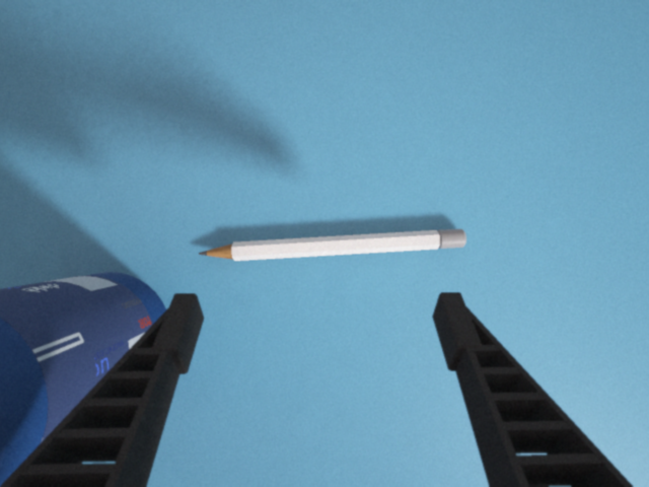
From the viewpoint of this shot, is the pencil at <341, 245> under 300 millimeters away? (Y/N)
Y.
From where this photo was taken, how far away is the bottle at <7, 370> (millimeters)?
Roughly 88 millimeters from the viewpoint.
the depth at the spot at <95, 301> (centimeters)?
Approximately 13.1 centimeters.
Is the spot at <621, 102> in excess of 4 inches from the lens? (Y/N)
Y.
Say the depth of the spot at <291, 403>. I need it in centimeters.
The depth is 16.8 centimeters.
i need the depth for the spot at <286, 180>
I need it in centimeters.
Around 16.6 centimeters.
